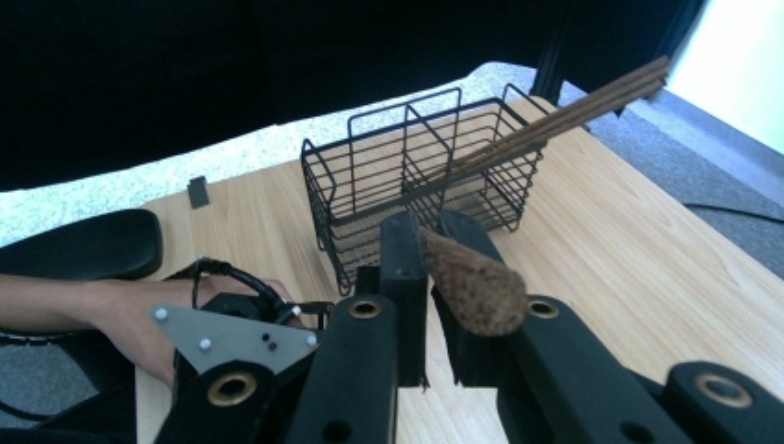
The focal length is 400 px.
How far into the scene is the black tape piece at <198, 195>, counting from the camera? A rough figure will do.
~49 centimetres
